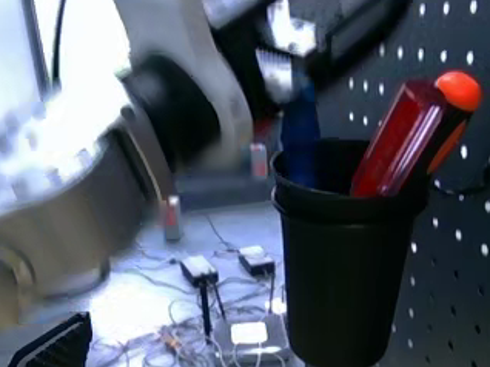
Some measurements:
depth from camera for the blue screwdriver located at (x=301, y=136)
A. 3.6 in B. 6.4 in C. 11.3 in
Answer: C
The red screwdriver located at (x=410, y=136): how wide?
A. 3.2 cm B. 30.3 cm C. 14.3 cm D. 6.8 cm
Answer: A
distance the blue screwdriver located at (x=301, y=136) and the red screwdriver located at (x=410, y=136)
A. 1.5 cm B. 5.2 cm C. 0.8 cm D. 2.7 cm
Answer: B
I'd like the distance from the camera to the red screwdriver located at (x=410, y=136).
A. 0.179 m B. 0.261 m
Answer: B
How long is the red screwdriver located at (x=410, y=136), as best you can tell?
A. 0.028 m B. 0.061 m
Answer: B
